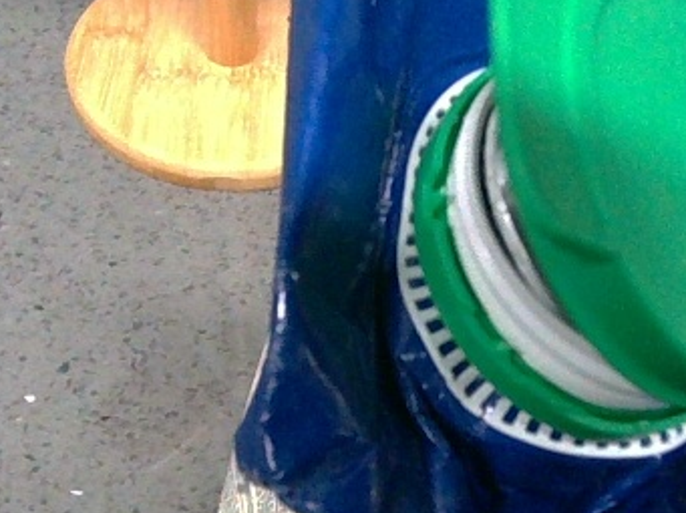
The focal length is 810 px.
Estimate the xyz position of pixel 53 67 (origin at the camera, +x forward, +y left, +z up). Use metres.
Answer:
(0.345, 0.118, 0.077)

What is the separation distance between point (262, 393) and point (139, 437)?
0.657ft

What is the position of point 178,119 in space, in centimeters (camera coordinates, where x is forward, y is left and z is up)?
(31.8, 6.2, 5.2)

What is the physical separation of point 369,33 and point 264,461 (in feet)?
0.120

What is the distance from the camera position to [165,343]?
270mm

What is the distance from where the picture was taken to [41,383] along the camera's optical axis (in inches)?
10.09

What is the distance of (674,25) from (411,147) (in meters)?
0.023

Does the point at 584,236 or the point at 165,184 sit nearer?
the point at 584,236

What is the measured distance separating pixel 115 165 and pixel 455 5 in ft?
0.845

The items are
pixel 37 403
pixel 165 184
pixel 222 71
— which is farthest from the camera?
pixel 222 71

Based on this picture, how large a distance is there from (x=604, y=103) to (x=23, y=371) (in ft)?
0.784

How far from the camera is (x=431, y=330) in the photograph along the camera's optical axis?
2.57 inches

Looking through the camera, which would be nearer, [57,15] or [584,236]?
[584,236]

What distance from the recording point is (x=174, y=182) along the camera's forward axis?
0.311 metres

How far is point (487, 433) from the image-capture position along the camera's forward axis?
0.208 ft

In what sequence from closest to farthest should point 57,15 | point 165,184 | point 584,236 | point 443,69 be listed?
point 584,236, point 443,69, point 165,184, point 57,15

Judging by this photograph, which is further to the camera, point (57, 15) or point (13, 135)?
point (57, 15)

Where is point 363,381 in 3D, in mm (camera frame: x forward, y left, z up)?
(65, -2, -10)

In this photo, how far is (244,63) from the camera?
34.0cm

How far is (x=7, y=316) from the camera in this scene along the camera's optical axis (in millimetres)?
270

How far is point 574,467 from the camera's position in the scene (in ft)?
0.209

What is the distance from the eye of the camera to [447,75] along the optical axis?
0.248 feet
